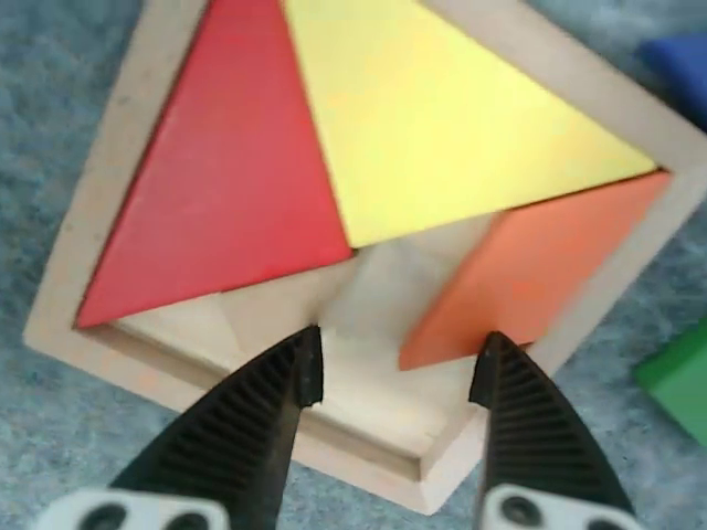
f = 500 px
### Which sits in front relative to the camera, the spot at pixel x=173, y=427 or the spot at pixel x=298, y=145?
the spot at pixel x=173, y=427

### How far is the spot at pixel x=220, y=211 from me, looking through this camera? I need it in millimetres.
114 millimeters

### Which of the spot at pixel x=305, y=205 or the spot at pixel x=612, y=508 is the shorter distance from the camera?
the spot at pixel x=612, y=508

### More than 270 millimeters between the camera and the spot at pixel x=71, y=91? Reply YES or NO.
NO

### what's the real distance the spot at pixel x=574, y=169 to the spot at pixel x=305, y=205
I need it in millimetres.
61 millimeters

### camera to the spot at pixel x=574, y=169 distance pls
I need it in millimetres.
113 millimeters

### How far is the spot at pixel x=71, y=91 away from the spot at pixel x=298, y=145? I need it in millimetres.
56 millimeters

